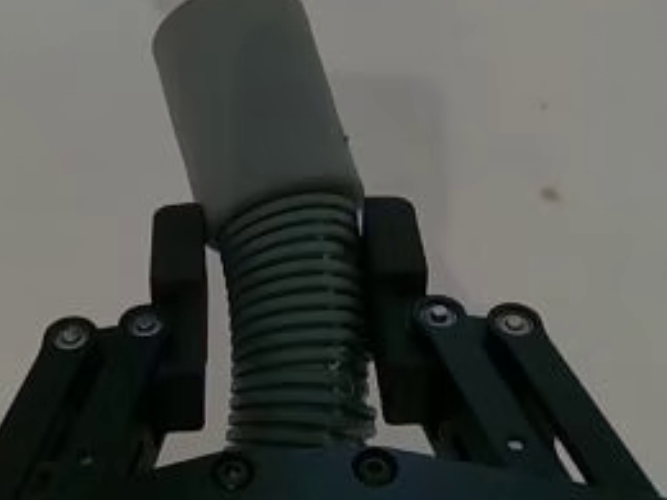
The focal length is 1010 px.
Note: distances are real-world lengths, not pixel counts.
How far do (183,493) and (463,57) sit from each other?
0.19m

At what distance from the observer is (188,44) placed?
16.8 centimetres

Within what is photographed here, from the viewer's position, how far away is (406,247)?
0.521 feet

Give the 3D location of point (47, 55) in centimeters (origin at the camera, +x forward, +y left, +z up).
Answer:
(25.7, 7.5, 5.1)

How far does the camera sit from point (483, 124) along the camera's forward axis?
0.913 feet

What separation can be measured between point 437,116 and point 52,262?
11.0 cm

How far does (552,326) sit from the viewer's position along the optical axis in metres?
0.26

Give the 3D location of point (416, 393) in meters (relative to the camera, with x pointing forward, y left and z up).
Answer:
(0.152, -0.012, -0.021)

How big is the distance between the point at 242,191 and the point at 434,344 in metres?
0.04

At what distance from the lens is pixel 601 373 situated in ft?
0.85

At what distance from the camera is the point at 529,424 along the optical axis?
14.0cm

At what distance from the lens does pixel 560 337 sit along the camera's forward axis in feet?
0.86

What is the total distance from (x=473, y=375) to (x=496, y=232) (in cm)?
12.8

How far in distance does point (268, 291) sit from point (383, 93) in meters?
0.13

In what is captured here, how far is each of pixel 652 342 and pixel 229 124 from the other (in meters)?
0.15

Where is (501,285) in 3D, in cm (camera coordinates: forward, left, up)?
(26.2, -4.2, -0.8)

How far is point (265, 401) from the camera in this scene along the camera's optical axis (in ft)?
0.50

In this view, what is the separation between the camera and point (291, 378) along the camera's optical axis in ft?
0.50
